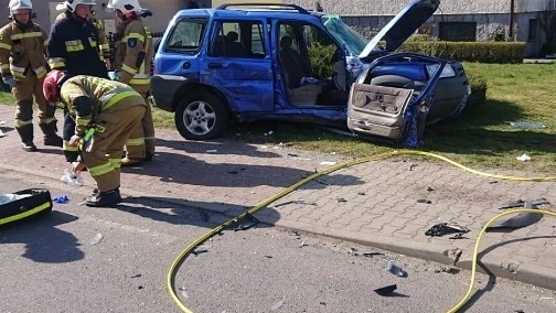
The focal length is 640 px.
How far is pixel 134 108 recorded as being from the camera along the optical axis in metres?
6.28

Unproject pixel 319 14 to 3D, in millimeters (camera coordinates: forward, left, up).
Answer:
(9219, -607, 2074)

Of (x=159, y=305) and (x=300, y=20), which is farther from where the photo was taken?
(x=300, y=20)

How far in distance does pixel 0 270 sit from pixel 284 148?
4.29m

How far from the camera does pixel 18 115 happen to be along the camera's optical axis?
356 inches

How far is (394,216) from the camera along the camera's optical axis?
18.8ft

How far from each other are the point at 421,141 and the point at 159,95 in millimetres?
3739

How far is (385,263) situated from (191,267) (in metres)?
1.46

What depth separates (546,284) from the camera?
436 centimetres

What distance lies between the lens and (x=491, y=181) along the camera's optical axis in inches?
263

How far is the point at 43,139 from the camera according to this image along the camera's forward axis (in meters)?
9.71

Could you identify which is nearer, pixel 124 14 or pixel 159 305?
pixel 159 305

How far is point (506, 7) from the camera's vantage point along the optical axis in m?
19.8

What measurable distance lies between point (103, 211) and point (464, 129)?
5282mm

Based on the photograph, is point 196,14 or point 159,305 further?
point 196,14

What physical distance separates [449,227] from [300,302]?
1707 mm

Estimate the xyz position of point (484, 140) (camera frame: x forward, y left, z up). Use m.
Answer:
(8.49, -2.80, 0.21)

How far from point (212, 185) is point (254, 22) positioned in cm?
294

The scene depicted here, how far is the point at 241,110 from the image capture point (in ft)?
29.5

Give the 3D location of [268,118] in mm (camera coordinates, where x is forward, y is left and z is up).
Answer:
(8987, 126, 538)

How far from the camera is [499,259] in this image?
4.64m

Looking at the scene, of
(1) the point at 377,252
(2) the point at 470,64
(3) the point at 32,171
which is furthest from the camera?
(2) the point at 470,64

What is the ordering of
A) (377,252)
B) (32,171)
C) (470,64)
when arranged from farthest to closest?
1. (470,64)
2. (32,171)
3. (377,252)
